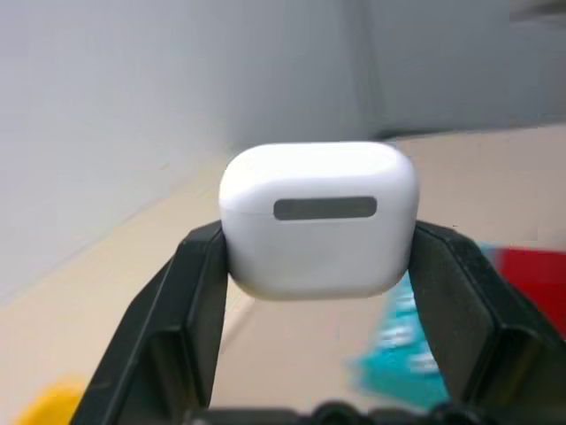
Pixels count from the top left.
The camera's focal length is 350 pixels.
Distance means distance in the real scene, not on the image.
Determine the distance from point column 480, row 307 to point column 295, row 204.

0.042m

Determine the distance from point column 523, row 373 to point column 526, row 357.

0.003m

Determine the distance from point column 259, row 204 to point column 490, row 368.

0.057m

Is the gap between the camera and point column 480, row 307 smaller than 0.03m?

no

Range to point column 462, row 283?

0.066m

